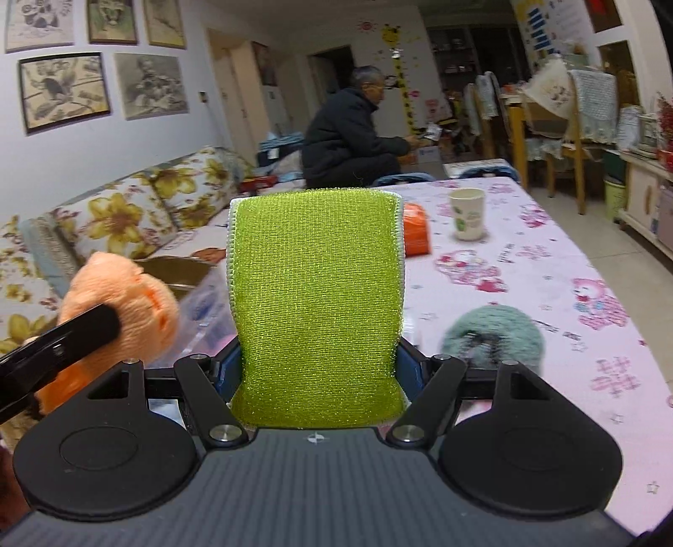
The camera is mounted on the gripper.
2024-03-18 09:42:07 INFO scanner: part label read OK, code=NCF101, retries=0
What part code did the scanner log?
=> NCF101
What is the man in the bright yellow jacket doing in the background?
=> His jacket is dark, not bright yellow, and he is sitting down.
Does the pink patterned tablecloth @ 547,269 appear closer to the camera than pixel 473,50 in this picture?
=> Yes
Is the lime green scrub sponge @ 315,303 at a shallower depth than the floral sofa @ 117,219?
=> Yes
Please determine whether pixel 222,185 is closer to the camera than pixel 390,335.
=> No
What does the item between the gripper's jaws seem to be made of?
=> It seems to be a sponge covered in a woven, slightly shiny mesh fabric.
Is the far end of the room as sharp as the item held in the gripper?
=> No, the far end of the room looks softer and less sharp than the held item.
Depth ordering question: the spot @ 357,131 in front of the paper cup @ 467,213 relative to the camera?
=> No
